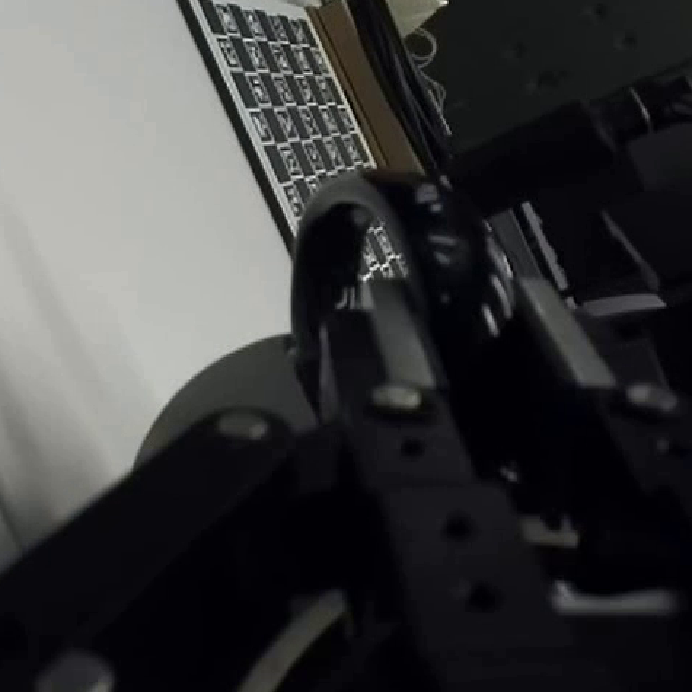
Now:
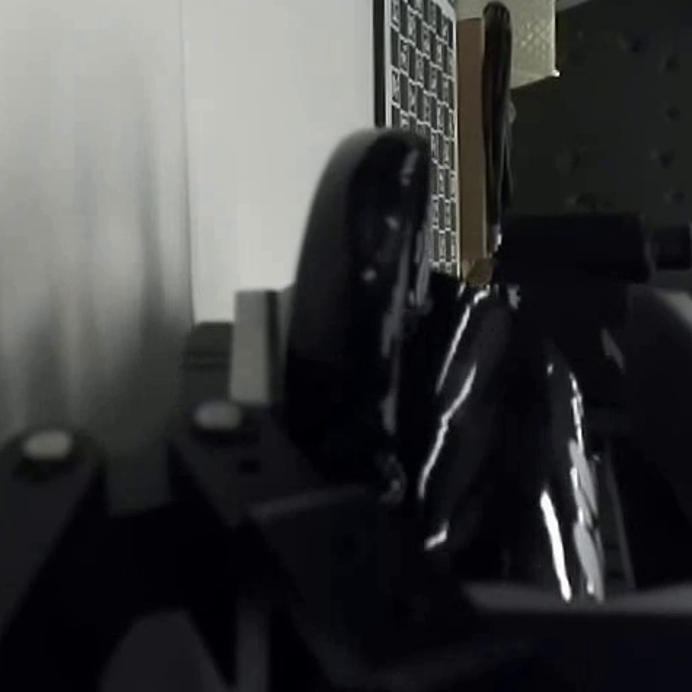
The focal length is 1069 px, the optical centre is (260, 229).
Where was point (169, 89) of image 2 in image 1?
out of view
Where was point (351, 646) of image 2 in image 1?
on the gripper
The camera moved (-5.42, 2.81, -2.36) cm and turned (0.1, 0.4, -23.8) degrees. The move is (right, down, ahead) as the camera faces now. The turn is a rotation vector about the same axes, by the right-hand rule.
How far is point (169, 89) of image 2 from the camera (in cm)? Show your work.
Match in image 1: out of view, so can't triangulate
Depth by eye ≈ 22.9 cm
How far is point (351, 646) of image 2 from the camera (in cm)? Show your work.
Match in image 1: it moves with the camera, so can't triangulate
Depth by eye ≈ 8.4 cm
